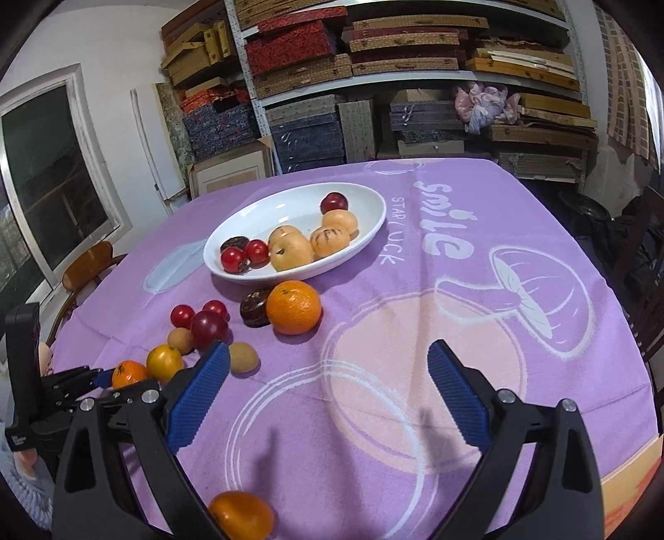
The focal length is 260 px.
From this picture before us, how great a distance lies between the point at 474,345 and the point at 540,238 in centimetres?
21.0

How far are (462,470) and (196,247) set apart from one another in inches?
19.41

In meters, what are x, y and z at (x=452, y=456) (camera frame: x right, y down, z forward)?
(0.077, 0.113, 0.113)

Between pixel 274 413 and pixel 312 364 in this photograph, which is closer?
pixel 274 413

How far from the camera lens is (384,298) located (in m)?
0.235

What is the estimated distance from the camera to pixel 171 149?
129.5cm

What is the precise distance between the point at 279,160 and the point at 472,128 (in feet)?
3.470

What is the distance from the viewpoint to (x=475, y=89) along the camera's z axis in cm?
84.9

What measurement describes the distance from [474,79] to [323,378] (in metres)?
1.397

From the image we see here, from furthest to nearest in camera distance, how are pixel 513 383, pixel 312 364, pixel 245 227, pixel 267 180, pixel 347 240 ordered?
pixel 267 180
pixel 245 227
pixel 347 240
pixel 312 364
pixel 513 383

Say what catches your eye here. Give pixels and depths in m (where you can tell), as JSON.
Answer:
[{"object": "wooden chair", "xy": [86, 266]}, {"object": "white mushroom motif", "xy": [535, 290], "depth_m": 0.192}, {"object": "window", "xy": [45, 195]}, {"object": "purple tablecloth", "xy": [415, 258], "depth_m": 0.270}]

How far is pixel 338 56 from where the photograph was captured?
0.902m

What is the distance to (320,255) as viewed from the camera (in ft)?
0.873

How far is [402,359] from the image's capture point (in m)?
0.181

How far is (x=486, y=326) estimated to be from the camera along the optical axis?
181 mm

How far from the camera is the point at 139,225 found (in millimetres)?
1178

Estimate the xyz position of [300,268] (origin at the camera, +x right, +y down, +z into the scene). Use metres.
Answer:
(-0.025, -0.005, 0.236)

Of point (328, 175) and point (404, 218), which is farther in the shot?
point (328, 175)
